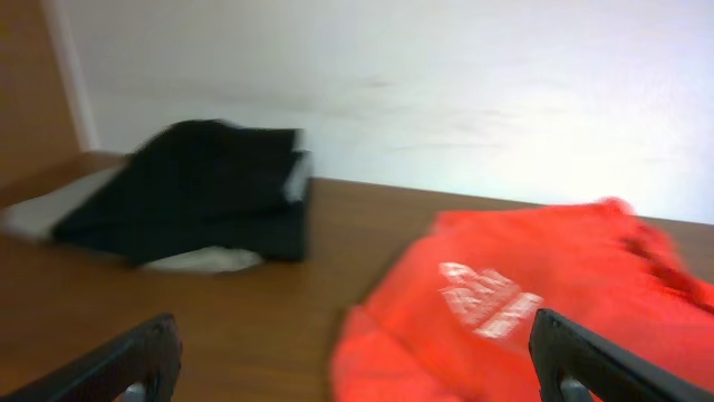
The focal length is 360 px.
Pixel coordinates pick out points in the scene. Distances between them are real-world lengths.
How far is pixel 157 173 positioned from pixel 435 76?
0.42 meters

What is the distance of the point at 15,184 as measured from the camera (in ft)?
1.76

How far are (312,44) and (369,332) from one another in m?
0.42

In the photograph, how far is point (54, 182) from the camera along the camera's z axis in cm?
55.3

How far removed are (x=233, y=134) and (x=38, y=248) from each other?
0.29 meters

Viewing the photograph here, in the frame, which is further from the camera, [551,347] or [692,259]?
[692,259]

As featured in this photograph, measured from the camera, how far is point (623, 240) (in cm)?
50.7

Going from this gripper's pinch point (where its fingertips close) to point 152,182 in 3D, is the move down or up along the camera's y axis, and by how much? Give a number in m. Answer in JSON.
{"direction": "up", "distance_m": 0.058}

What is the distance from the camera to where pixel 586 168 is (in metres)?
0.58

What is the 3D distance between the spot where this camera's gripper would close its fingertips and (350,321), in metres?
0.26

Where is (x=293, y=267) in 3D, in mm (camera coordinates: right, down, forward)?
(-73, 74, 412)

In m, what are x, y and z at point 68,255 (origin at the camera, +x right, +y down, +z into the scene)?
(-0.319, 0.059, 0.395)

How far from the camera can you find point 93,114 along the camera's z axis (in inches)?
25.13

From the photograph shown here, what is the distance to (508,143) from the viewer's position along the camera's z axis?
58.1cm

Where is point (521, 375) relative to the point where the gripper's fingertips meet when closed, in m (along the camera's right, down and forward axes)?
(0.139, 0.113, 0.208)

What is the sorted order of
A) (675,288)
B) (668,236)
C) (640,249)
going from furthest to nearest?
(668,236) → (640,249) → (675,288)

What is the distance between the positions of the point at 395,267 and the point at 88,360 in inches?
14.64

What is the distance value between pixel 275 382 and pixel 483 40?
50.6cm

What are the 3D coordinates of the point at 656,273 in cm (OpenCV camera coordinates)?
(36.7, 8.8, 44.1)

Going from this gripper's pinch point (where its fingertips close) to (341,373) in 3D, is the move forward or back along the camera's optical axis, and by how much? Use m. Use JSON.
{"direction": "forward", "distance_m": 0.197}

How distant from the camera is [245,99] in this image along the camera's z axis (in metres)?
0.60

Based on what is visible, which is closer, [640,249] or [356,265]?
[356,265]

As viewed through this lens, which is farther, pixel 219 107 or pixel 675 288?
pixel 219 107

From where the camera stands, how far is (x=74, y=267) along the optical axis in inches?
14.85

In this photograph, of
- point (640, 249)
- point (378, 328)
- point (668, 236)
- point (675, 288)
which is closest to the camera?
point (378, 328)

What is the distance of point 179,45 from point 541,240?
0.62m

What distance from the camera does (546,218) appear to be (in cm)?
55.4
